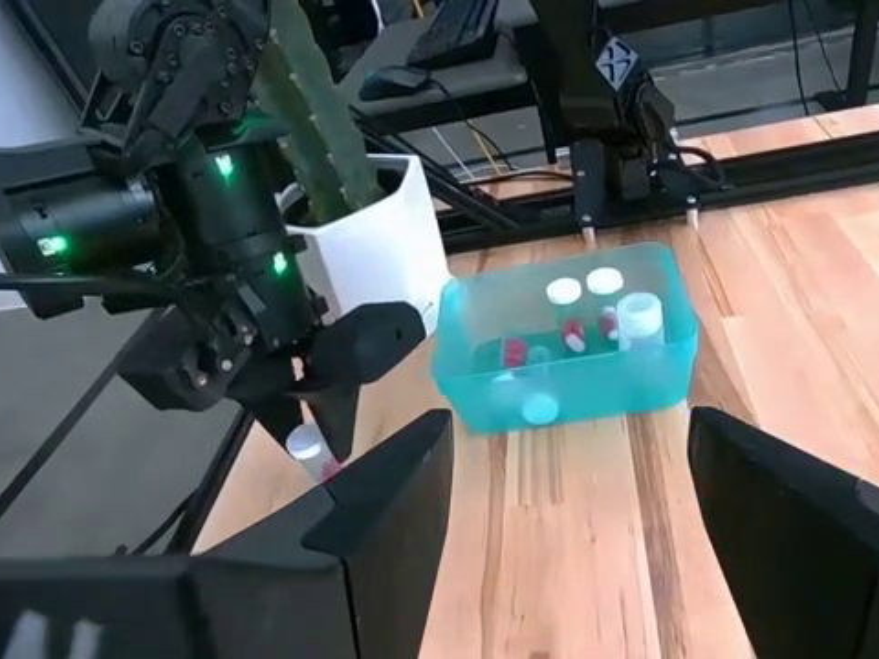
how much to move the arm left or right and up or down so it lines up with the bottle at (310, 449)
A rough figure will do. 15 centimetres to the left and 15 centimetres down
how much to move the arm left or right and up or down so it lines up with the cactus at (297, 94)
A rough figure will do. 18 centimetres to the left and 7 centimetres up
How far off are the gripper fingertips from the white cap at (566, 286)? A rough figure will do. ~36 centimetres
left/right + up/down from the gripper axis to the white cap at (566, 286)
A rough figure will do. 2 centimetres to the right and 8 centimetres down
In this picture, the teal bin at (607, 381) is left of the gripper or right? Right
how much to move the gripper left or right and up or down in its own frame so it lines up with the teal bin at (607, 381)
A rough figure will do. 5 centimetres to the right and 12 centimetres down
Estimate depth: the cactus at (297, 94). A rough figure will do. ~43 centimetres
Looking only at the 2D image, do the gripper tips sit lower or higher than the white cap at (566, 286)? Lower
